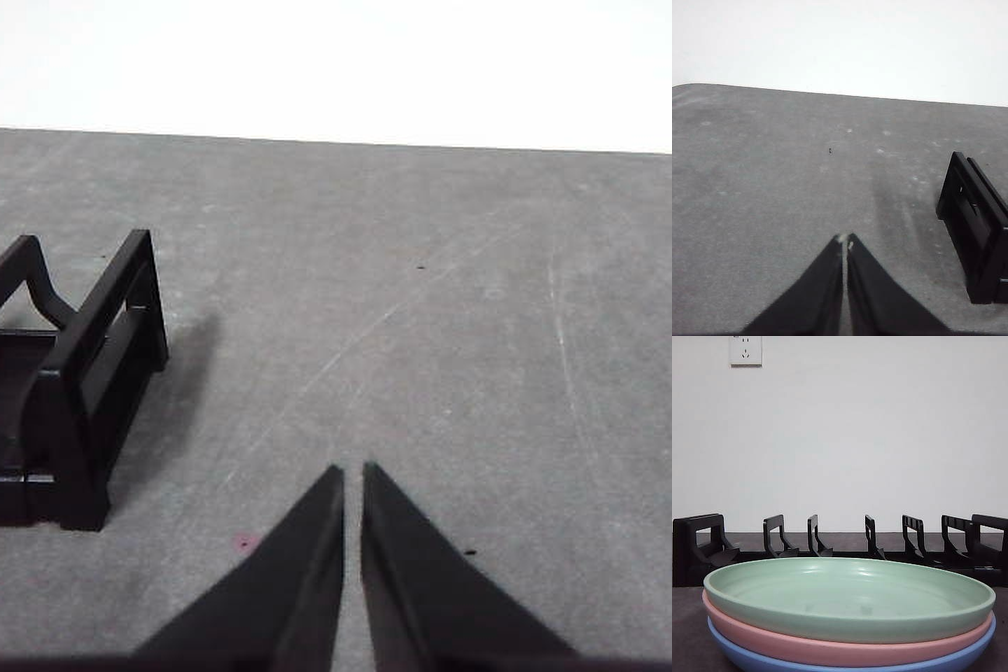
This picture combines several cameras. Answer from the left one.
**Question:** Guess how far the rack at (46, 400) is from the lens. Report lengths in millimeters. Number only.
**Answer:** 221

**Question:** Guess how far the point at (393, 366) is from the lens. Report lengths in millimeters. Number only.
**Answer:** 355

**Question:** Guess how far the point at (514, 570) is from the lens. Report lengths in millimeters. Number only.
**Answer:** 245

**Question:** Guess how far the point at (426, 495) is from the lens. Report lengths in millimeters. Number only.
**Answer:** 276

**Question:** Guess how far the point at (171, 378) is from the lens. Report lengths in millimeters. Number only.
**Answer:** 339

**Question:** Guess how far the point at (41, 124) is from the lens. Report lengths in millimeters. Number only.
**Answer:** 691

